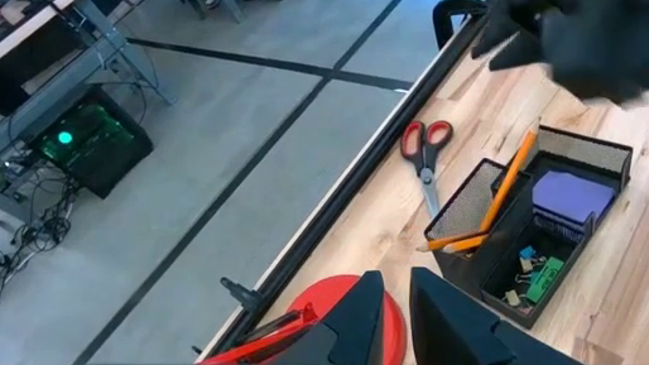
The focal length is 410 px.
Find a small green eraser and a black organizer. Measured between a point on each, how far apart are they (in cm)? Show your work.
Small green eraser: at (551, 269), depth ≈ 40.8 cm
Black organizer: at (567, 152), depth ≈ 46.8 cm
Offset across the image ≈ 13.6 cm
Depth offset = 46.8 - 40.8 = 6.0 cm
Straight-line distance = sqrt(offset across the image^2 + depth offset^2) = sqrt(13.6^2 + 6.0^2) = 14.9 cm
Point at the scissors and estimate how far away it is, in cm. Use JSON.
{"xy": [424, 139], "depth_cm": 58.9}
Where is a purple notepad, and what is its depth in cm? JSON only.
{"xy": [570, 196], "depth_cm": 44.9}
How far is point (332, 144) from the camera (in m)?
1.99
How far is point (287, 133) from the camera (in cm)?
218.3
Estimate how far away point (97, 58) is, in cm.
238.0
